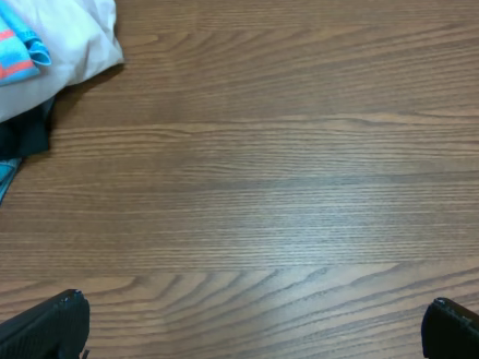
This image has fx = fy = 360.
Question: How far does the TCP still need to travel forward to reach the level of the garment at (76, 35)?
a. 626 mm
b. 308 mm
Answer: b. 308 mm

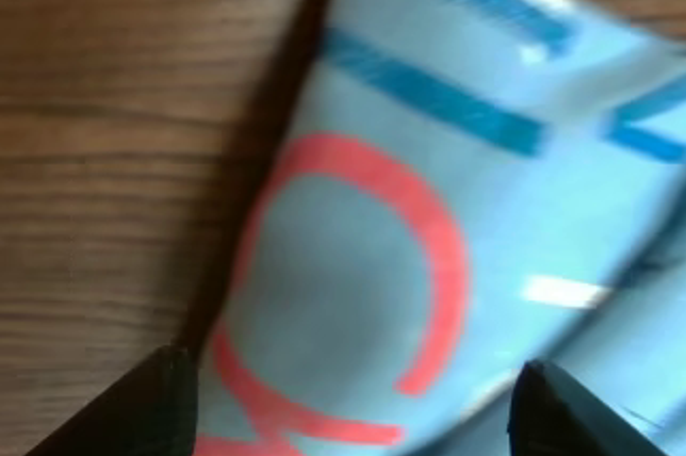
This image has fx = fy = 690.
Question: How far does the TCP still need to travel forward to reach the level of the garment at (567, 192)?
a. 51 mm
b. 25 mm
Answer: a. 51 mm

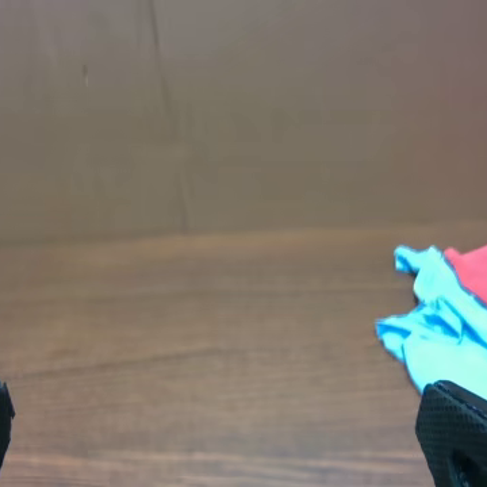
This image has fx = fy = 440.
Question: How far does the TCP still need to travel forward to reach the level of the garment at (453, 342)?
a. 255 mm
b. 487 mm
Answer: a. 255 mm

